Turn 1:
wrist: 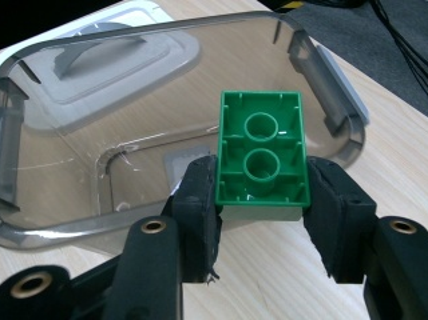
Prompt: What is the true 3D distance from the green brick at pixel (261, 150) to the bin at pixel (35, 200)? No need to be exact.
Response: 182 mm.

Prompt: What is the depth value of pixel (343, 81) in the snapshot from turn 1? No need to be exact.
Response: 216 mm.

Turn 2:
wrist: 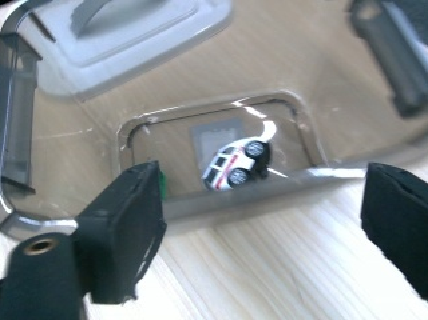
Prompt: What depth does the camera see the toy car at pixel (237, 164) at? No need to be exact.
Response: 229 mm.

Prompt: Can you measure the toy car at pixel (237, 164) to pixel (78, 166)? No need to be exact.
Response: 157 mm.

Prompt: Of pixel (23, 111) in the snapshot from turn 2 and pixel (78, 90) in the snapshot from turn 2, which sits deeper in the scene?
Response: Pixel (78, 90) in the snapshot from turn 2.

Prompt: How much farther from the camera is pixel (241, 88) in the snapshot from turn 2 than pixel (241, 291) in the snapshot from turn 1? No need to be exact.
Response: 55 mm.

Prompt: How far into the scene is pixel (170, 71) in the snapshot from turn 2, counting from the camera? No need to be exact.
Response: 326 mm.

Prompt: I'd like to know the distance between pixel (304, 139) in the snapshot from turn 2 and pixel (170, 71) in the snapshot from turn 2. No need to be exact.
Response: 164 mm.

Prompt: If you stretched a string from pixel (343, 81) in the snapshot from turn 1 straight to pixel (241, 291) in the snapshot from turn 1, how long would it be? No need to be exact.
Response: 197 mm.

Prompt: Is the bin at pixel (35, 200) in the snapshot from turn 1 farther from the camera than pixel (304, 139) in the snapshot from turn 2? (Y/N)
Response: N.

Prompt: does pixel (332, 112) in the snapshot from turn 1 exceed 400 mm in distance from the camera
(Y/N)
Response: N.

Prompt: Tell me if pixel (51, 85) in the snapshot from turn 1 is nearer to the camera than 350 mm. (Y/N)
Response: Y.

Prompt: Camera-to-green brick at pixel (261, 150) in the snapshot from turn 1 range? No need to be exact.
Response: 91 mm.

